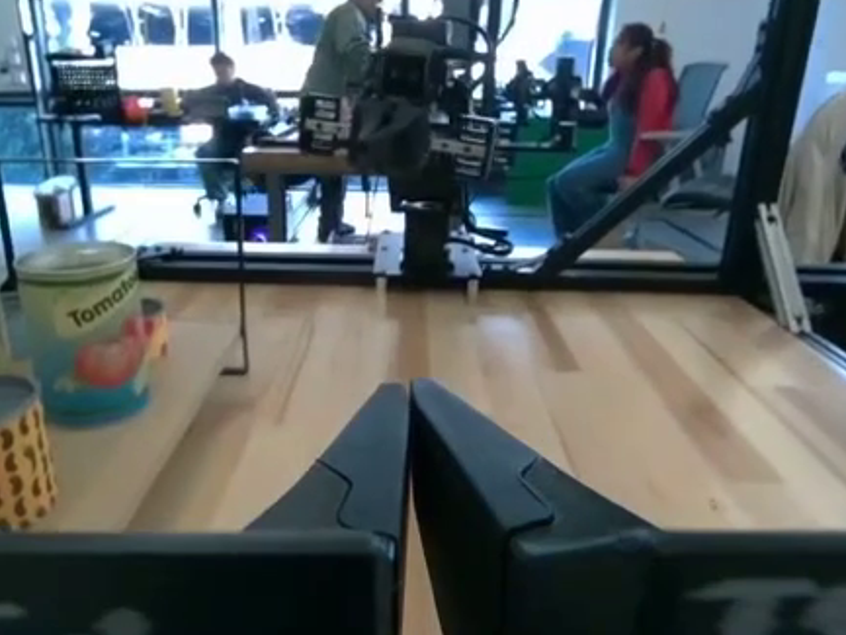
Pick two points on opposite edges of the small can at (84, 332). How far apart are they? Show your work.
Real size ≈ 6.4 cm
Edges: (29, 342), (142, 322)
Apparent size = √((142 − 29)² + (342 − 322)²) = 115 px
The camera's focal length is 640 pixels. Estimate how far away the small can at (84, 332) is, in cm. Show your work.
Distance = focal length × real size ÷ apparent size = 640 × 6.4 ÷ 115 = 35.6 cm
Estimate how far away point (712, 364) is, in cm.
55.9
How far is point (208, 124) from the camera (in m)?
3.761
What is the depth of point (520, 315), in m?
0.671
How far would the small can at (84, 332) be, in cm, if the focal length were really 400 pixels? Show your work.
Distance = focal length × real size ÷ apparent size = 400 × 6.4 ÷ 115 = 22.3 cm
